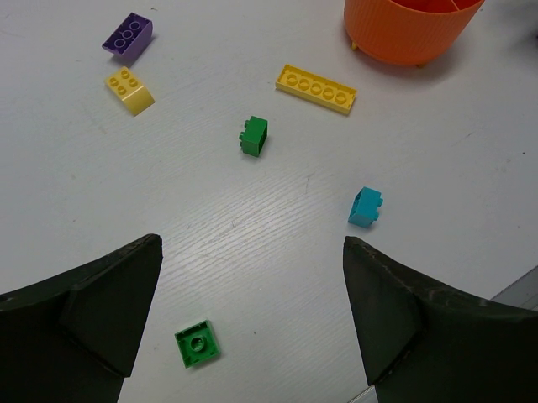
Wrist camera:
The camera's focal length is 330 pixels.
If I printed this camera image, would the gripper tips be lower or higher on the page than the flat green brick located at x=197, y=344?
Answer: Higher.
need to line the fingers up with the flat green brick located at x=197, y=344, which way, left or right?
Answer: Left.
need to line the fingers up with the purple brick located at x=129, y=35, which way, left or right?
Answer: Left.
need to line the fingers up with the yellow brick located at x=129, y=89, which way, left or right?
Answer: Left.
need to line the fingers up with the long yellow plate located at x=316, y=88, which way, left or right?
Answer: Right.
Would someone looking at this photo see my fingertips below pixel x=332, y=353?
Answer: No.
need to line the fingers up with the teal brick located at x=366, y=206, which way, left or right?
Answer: Right.
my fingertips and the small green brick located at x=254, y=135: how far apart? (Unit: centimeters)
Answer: 22.6cm.
